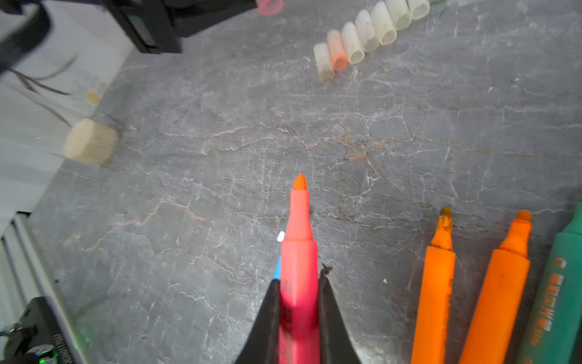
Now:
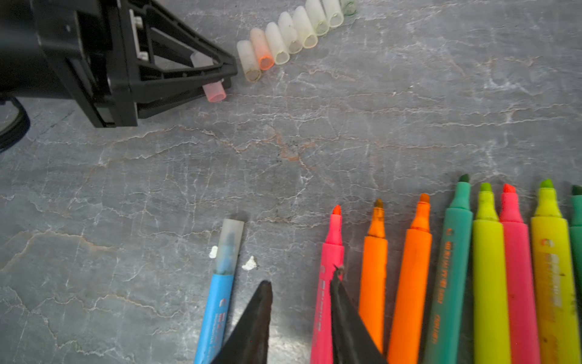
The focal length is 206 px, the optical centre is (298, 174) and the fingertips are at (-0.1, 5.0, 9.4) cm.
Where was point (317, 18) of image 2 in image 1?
[398, 12]
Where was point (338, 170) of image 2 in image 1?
[409, 173]
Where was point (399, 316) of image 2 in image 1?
[473, 346]
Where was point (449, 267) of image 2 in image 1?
[554, 306]
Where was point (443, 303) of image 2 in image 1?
[540, 347]
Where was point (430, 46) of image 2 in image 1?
[552, 27]
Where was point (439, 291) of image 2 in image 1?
[536, 331]
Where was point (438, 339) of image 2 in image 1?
out of view
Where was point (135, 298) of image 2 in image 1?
[220, 262]
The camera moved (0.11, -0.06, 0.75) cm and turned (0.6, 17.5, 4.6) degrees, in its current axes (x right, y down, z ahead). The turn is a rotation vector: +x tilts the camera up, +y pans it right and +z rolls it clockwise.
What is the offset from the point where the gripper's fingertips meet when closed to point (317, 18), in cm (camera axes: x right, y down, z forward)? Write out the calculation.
Same point in image 1: (398, 12)
Lens distortion: small
With the camera's turn undone = (398, 12) rotated by (-0.6, -17.5, -4.6) degrees = (316, 24)
Disparity in y = 24 - 18 = 6 px, too small to triangulate
Depth by eye: about 19.8 cm
Right of the camera: about 1.8 cm
Down from the camera: about -14.0 cm
From the fingertips = (right, down, depth) - fingertips = (1.8, -14.0, 19.8) - (-0.1, 5.0, 9.4) = (1.9, -19.0, 10.4) cm
Between the fingers? no
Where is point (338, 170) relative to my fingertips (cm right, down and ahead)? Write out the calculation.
Same point in image 1: (409, 173)
Lens distortion: small
With the camera's turn undone = (409, 173) rotated by (-0.6, -17.5, -4.6) degrees = (337, 170)
Disparity in x = 337 - 338 = -1 px, too small to triangulate
Depth by eye: about 16.6 cm
Right of the camera = (x - centre x) * depth / focal length = (338 - 298) * 16.6 / 206 = 3.2 cm
Down from the camera = (y - centre y) * depth / focal length = (170 - 174) * 16.6 / 206 = -0.3 cm
From the fingertips = (right, down, depth) - fingertips = (3.2, -0.3, 16.6) - (-0.1, 5.0, 9.4) = (3.3, -5.3, 7.2) cm
Between the fingers? no
